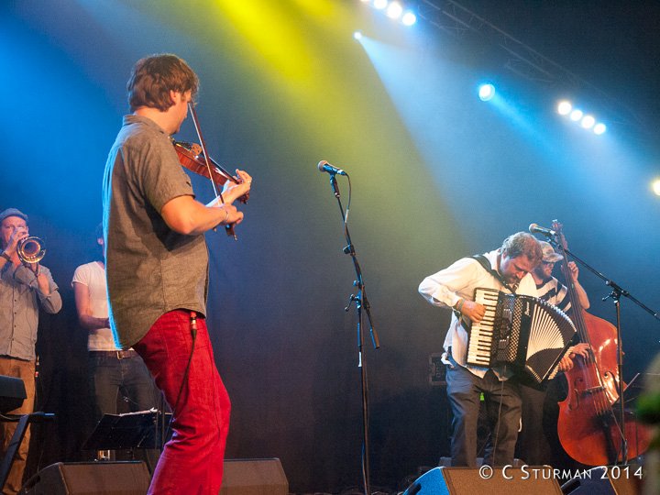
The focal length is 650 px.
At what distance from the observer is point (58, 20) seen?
542 cm

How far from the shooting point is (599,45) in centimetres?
756

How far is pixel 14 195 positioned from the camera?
5.13 m

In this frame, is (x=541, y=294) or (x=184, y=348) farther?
(x=541, y=294)

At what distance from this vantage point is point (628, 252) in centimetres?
839

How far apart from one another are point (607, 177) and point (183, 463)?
7726 mm

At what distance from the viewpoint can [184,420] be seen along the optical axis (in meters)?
2.36

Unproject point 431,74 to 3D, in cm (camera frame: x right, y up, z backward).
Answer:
(116, 199, -742)

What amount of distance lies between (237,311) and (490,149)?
3.83 meters

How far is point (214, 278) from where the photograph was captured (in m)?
5.78

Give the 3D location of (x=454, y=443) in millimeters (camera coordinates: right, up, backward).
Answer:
(943, -1486, -4902)

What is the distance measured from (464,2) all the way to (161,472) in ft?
20.1

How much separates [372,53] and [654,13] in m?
3.16

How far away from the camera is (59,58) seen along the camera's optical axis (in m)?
5.40

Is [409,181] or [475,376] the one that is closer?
[475,376]

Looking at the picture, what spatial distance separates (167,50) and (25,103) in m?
1.30

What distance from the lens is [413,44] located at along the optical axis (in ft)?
23.8

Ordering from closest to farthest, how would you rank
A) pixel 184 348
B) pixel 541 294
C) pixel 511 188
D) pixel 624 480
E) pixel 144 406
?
pixel 184 348, pixel 624 480, pixel 144 406, pixel 541 294, pixel 511 188

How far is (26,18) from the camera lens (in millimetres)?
5297

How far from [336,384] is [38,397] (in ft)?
8.61

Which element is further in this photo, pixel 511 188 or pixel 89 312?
pixel 511 188

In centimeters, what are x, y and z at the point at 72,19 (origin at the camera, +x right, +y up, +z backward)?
(-218, 193, -548)

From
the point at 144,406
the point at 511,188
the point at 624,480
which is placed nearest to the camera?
the point at 624,480
